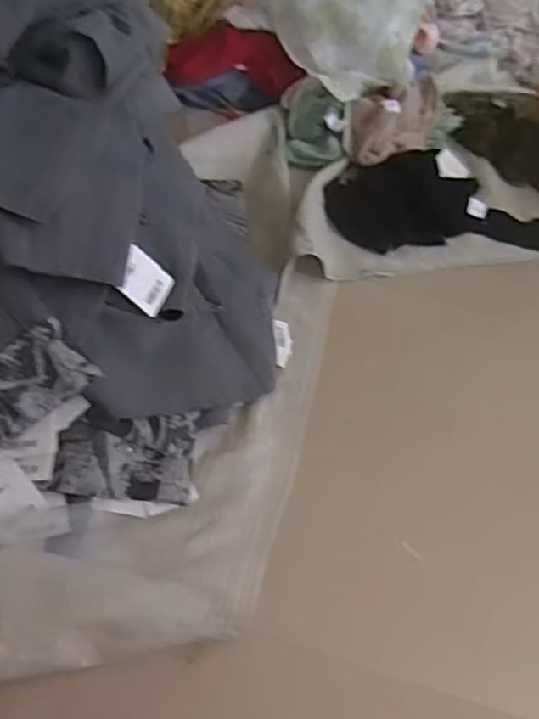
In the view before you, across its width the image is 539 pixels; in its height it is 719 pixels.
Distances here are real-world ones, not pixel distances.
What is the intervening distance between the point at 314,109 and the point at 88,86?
66.3 cm

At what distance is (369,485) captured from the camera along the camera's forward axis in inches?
39.99

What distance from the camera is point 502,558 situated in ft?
3.069

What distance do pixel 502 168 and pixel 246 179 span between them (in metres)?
0.510

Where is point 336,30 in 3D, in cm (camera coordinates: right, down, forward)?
(12.6, -61.8, 128.5)

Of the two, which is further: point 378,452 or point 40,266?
point 378,452

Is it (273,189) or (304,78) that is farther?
(304,78)

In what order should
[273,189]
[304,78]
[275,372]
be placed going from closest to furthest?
[275,372]
[273,189]
[304,78]

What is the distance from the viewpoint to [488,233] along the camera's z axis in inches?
46.21

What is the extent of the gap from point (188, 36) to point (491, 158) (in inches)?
25.63

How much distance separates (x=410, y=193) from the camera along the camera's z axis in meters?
1.187

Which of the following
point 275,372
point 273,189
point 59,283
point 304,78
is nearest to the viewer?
point 59,283

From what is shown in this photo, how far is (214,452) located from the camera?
2.782 feet

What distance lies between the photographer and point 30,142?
67.9 centimetres

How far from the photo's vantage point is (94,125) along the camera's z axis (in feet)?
2.326

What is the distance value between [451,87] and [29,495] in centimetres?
124.0

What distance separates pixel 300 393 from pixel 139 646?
382mm

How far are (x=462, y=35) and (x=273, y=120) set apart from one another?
0.667m

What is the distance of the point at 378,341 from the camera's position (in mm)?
1077

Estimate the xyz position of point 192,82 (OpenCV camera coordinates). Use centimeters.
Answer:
(-15.3, -55.0, 137.0)

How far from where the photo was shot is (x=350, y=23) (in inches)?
50.80

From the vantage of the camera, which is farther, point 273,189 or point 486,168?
point 486,168

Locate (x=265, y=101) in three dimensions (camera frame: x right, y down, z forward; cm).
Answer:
(-0.8, -51.5, 137.1)
